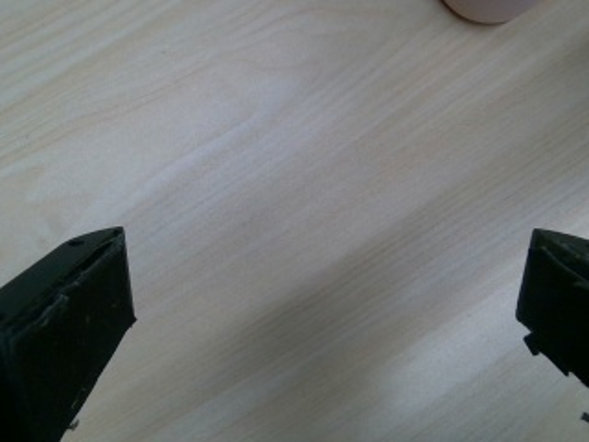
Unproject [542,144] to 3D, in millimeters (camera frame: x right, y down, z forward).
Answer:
(93, -29, 150)

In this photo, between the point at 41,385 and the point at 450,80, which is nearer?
the point at 41,385

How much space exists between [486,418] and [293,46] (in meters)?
0.154

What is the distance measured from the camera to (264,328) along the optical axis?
0.470ft

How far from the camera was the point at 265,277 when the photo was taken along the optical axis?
146 millimetres

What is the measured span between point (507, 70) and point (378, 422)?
140 mm

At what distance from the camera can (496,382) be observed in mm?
137

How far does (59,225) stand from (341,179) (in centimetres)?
11.0

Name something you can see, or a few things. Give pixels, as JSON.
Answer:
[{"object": "box", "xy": [488, 10]}]

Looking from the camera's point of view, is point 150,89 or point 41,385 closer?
point 41,385

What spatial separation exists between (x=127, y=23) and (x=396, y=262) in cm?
14.7

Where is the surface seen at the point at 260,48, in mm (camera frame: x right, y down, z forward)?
(-14, -70, 161)

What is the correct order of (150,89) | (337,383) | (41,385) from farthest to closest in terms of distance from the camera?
(150,89) > (337,383) > (41,385)

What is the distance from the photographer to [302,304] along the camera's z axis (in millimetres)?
144

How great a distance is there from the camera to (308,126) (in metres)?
0.155

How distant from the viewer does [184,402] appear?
14.0 centimetres

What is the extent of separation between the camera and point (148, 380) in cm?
14.2

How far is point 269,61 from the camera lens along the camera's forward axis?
16.0cm
